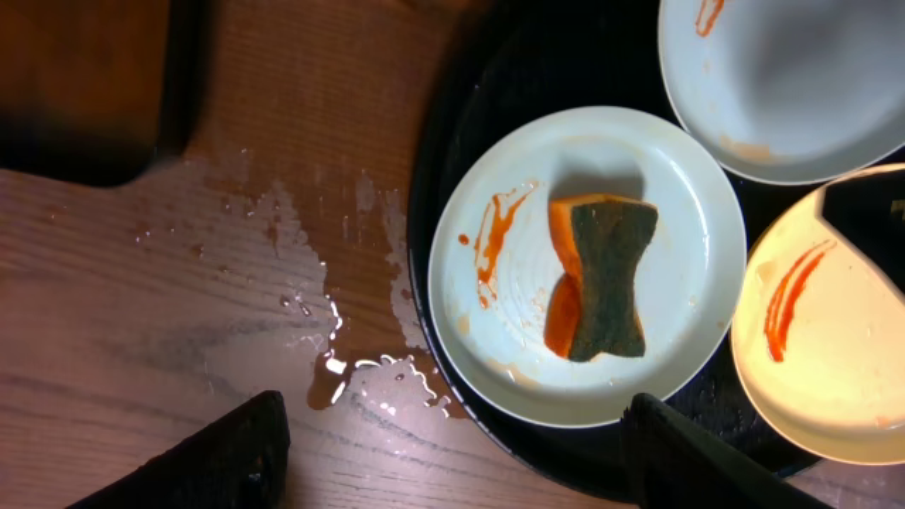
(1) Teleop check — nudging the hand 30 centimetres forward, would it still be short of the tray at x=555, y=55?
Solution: no
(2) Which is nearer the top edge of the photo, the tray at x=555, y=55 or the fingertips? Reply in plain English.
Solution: The tray at x=555, y=55 is nearer the top of the photo than the fingertips.
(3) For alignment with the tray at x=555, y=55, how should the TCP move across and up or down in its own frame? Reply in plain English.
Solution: It's 5.4 centimetres to the right and 6.0 centimetres up.
